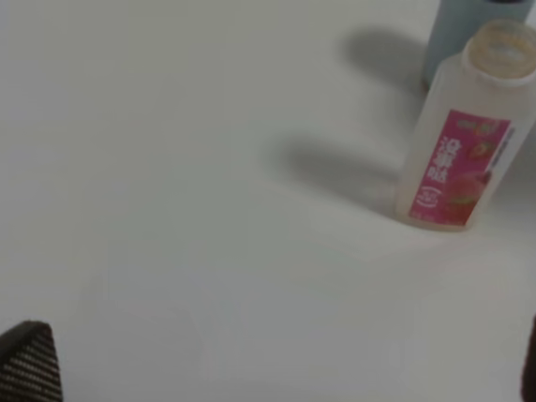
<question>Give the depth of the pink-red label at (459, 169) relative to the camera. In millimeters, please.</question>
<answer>approx. 348 mm</answer>
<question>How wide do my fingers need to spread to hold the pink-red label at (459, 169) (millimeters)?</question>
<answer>approx. 38 mm</answer>
